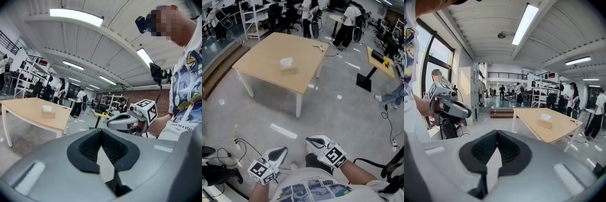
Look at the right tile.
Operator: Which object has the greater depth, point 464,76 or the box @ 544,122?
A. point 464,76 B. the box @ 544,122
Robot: A
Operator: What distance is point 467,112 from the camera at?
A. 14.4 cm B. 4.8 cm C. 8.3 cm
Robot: A
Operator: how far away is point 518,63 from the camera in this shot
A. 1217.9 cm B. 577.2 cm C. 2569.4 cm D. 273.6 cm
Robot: D
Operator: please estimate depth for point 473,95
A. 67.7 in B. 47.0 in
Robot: A
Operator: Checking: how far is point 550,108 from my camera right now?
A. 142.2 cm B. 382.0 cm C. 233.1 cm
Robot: C
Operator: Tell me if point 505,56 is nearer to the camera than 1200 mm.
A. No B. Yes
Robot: A
